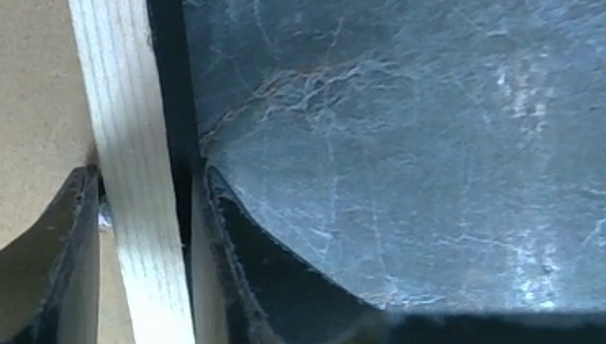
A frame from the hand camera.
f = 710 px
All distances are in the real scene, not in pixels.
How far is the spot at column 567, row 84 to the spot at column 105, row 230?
Roughly 10.0cm
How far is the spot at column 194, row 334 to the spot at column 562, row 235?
Roughly 8.2cm
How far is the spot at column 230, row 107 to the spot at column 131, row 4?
Roughly 3.6cm
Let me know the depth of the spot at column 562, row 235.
Roughly 16.0cm
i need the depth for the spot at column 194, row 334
Roughly 16.6cm
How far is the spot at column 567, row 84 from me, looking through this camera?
Roughly 14.2cm
